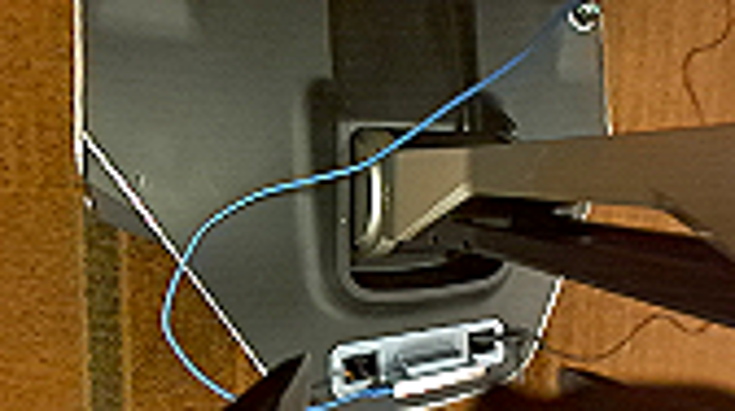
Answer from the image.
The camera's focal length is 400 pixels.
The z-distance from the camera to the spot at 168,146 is 0.370 metres.
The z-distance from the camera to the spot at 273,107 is 0.398 metres.
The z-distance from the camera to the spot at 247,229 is 0.390 metres.
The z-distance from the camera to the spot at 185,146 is 0.375 metres.
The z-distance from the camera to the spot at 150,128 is 0.365 metres.
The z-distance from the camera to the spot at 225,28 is 0.385 metres.
